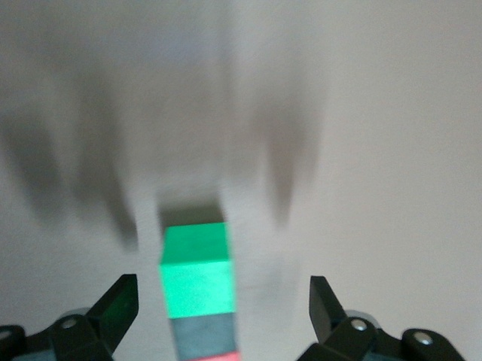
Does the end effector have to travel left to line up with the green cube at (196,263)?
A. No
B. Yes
B
